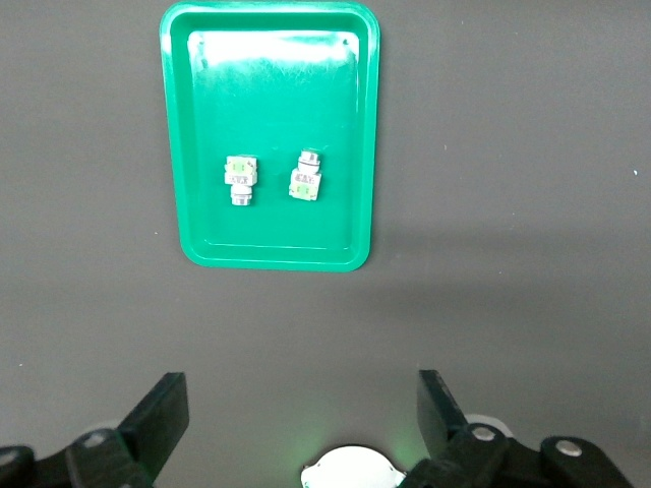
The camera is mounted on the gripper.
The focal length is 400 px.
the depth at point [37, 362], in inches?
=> It's about 26.5 in away.
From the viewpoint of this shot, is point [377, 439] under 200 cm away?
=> Yes.
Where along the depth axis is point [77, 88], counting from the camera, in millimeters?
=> About 525 mm.
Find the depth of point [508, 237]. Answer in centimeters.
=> I'd say 54.7 cm.
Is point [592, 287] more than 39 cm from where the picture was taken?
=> Yes.
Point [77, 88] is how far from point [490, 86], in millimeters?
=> Straight line: 541 mm.
